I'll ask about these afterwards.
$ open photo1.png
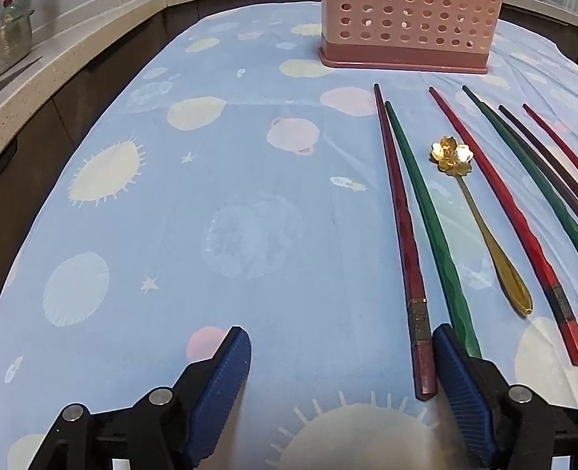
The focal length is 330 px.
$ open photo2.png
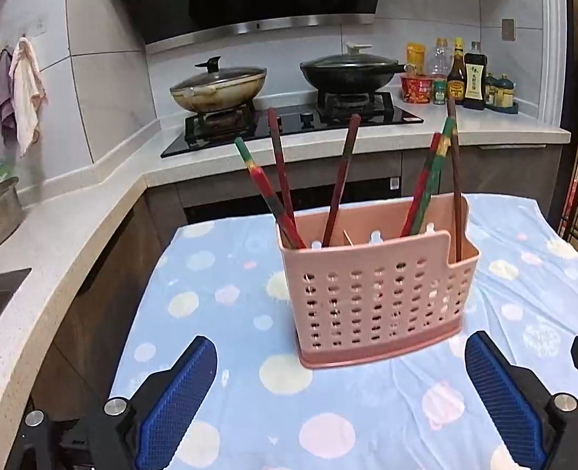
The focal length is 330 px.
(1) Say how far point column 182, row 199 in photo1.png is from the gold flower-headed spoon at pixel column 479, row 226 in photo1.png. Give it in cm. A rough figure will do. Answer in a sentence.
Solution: A string stretched from point column 182, row 199 in photo1.png to the gold flower-headed spoon at pixel column 479, row 226 in photo1.png would measure 16 cm.
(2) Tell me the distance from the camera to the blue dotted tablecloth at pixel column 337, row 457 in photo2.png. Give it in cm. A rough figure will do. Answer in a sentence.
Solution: The camera is separated from the blue dotted tablecloth at pixel column 337, row 457 in photo2.png by 23 cm.
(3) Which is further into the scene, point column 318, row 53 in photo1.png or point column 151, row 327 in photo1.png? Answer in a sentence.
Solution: In terms of distance to the camera, between point column 318, row 53 in photo1.png and point column 151, row 327 in photo1.png the larger belongs to point column 318, row 53 in photo1.png.
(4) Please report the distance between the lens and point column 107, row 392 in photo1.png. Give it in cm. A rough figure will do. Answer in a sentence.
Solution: Point column 107, row 392 in photo1.png lies at roughly 11 cm from the camera.
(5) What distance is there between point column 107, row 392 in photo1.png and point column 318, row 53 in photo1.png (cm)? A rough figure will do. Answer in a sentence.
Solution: Point column 107, row 392 in photo1.png and point column 318, row 53 in photo1.png sit about 34 cm from each other.
